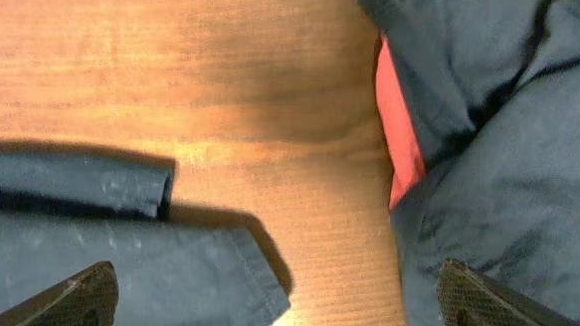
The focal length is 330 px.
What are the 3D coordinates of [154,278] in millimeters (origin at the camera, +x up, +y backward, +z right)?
(-75, -208, -89)

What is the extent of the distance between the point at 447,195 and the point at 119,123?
0.23m

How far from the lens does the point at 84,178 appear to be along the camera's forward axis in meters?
0.22

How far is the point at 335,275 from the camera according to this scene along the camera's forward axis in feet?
0.77

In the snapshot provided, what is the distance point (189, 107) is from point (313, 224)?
0.12 m

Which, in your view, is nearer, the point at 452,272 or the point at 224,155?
the point at 452,272

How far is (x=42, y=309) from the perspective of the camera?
0.07 m

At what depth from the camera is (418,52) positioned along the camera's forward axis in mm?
218

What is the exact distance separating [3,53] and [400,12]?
28.0 centimetres

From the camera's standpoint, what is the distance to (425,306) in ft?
0.71

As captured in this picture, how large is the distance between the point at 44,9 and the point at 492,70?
32.5cm

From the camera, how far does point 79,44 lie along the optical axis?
23.3 centimetres

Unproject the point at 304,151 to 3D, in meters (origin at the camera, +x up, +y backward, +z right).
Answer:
(0.008, -0.242, 0.010)

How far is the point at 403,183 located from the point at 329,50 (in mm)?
114

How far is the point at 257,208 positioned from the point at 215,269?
50 mm

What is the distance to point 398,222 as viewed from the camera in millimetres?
224

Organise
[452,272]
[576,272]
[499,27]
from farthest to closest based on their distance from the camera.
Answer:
[499,27]
[576,272]
[452,272]

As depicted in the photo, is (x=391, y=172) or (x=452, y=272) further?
(x=391, y=172)

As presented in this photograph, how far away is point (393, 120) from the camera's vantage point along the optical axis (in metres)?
0.24

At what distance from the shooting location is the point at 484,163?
21.6 centimetres

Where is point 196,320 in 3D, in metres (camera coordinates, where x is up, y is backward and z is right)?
(-0.105, -0.213, -0.063)

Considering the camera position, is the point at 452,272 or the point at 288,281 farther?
the point at 288,281

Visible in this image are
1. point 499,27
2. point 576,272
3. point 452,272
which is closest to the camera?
point 452,272
